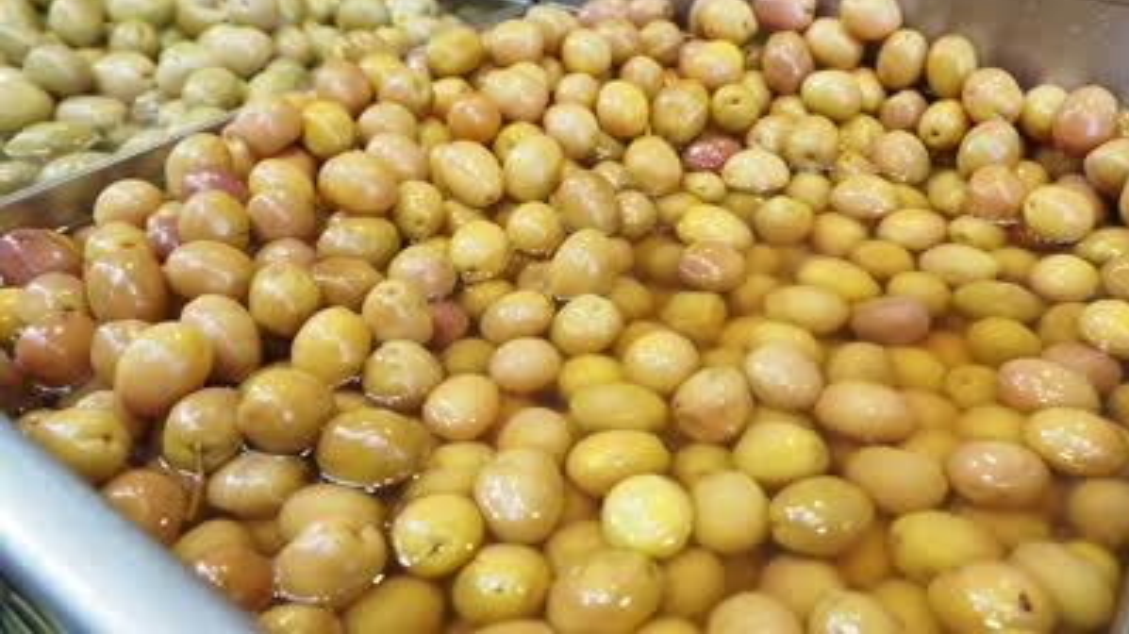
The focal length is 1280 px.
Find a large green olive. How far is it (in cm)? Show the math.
Position in the image: (83, 440)
Edges: (21, 420), (125, 454)
Span in the image = sqrt((125 - 21)^2 + (454 - 420)^2) = 109 px
Actual span ≈ 2.4 cm
Distance from the camera = focal length * actual span / span in the image = 1280 * 2.4 / 109 = 28.2 cm
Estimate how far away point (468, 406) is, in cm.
30.5
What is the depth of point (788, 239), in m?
0.381
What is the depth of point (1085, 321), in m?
0.332
